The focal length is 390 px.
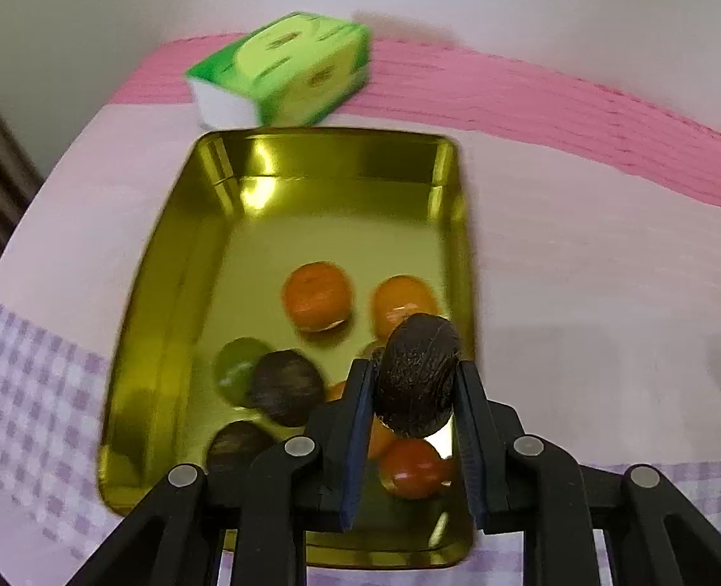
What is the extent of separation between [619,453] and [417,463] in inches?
5.00

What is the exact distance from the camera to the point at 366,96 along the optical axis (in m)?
0.327

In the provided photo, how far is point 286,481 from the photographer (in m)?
0.070

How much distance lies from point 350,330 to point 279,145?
13.1cm

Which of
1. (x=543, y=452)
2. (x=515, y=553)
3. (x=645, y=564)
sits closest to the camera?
(x=645, y=564)

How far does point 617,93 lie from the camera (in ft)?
1.095

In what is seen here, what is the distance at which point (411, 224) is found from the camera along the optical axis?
256mm

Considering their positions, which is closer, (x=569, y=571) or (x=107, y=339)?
(x=569, y=571)

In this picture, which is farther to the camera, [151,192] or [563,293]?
[151,192]

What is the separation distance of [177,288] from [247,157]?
102 mm

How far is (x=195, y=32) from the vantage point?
0.405 meters

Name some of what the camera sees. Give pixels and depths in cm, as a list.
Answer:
- gold tin (182,247): 23.3 cm
- green tissue pack (284,69): 24.9 cm
- dark brown wrinkled fruit (418,384): 10.7 cm
- green fruit (236,365): 18.4 cm

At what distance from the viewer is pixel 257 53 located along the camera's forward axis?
10.14 inches

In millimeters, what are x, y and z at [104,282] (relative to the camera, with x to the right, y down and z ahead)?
(-190, -5, 245)

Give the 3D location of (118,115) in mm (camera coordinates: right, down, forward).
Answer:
(-272, -184, 337)

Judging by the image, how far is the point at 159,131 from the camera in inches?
12.46

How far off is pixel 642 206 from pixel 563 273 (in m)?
0.119

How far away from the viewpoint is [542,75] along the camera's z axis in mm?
340
